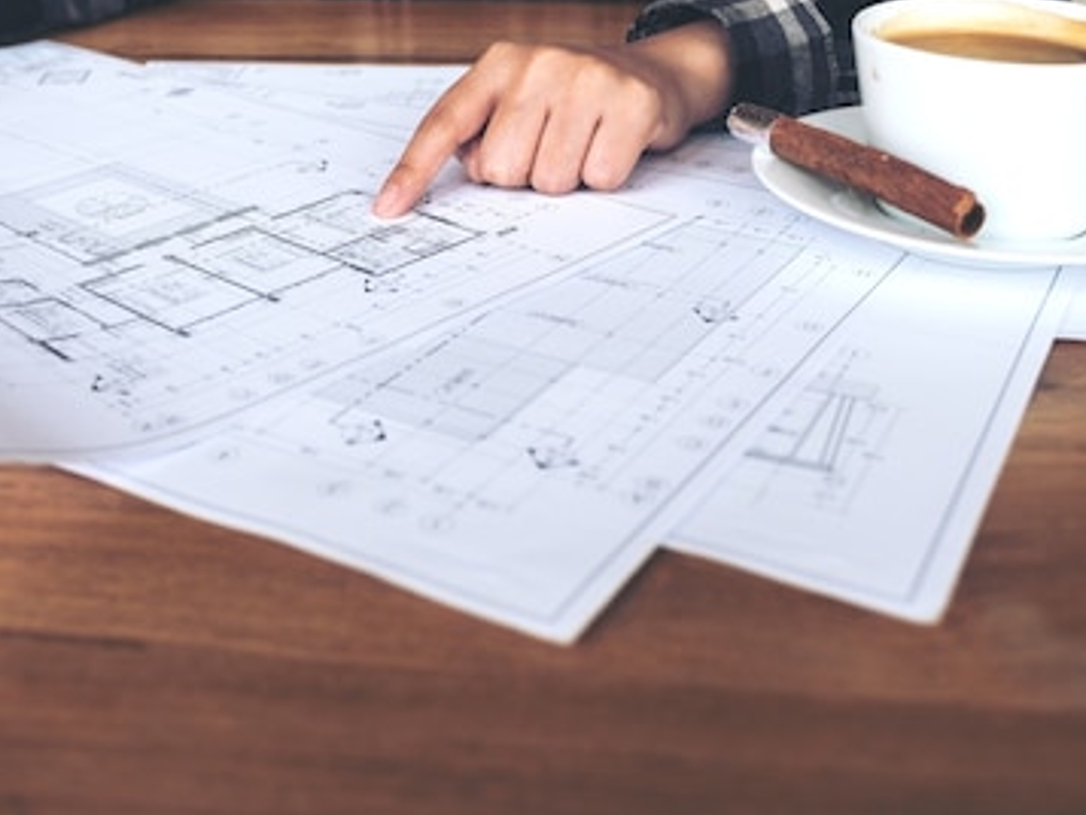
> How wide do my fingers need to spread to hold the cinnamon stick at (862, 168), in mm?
13 millimetres
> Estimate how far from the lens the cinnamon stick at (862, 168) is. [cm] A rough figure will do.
68 centimetres
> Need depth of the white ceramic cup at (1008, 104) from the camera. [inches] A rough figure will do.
26 inches
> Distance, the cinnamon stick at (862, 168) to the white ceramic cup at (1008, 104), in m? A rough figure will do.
0.05 metres
